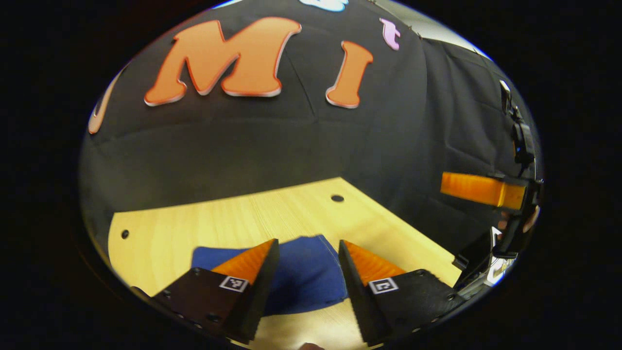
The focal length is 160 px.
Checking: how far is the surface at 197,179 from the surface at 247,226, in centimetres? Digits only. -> 21.1
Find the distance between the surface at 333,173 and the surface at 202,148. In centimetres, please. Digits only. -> 50.8
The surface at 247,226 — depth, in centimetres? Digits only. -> 36.8
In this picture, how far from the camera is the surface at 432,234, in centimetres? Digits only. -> 76.0
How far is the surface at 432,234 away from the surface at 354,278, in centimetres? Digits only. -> 112.9
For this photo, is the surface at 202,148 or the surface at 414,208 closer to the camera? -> surface at 202,148
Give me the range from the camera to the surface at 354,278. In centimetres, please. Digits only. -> 7.7
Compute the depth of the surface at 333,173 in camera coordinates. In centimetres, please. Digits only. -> 65.8
